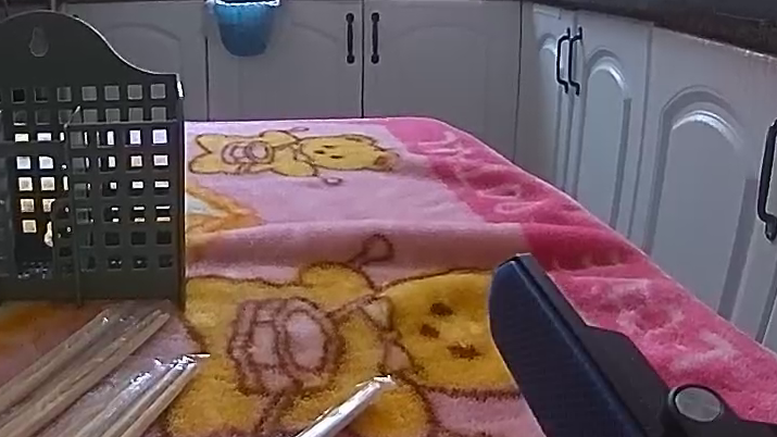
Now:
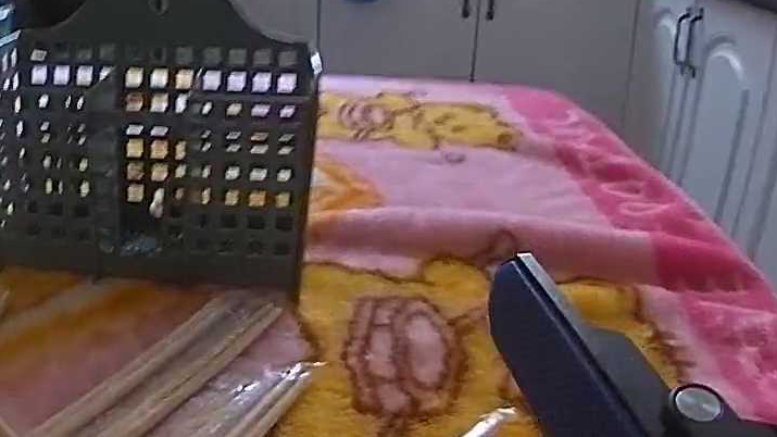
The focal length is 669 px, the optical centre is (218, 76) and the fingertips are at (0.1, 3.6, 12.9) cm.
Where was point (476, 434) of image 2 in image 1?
[355, 402]
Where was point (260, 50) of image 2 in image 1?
[133, 84]
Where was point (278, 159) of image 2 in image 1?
[155, 180]
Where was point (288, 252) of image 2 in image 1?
[171, 264]
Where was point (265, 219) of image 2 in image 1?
[147, 234]
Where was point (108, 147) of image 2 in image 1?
[0, 180]
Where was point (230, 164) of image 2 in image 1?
[112, 188]
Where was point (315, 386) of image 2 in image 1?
[202, 374]
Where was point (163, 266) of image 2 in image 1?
[57, 286]
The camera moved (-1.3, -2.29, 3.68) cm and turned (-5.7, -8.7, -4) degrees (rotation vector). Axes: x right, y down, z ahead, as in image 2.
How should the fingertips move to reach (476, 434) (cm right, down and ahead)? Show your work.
Match in image 1: (355, 402)
Lens distortion: too large to triangulate
Estimated depth ≈ 22.0 cm
Right of the camera ≈ 10.1 cm
Down from the camera ≈ 14.0 cm
From the fingertips = (right, down, depth) − fingertips = (10.1, 14.0, 22.0) − (0.1, 3.6, 12.9) = (10.0, 10.4, 9.1) cm
Is that point where the fingertips would close? no
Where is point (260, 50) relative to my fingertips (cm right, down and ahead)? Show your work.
Match in image 1: (133, 84)
Lens distortion: small
Without the rotation = (133, 84) rotated by (5.7, 8.7, 4) degrees = (237, 15)
Shift in y = 15 − 50 = -35 px
Pixels from centre = 15 − 76 = -61 px
Depth = (focal length × move down − pixels from centre × move ahead) / shift = (669 × (-2.29) − (-61) × 3.68) / (-35) = (-1532.01 − (-224.48)) / (-35) = -1307.53 / (-35) = 37.4 cm
Right of the camera = (x − centre x) × depth / focal length = (260 − 218) × 37.4 / 669 = 2.3 cm
Down from the camera = (y − centre y) × depth / focal length = (50 − 76) × 37.4 / 669 = -1.5 cm
From the fingertips = (right, down, depth) − fingertips = (2.3, -1.5, 37.4) − (0.1, 3.6, 12.9) = (2.2, -5.1, 24.5) cm
Is that point where the fingertips would close? no
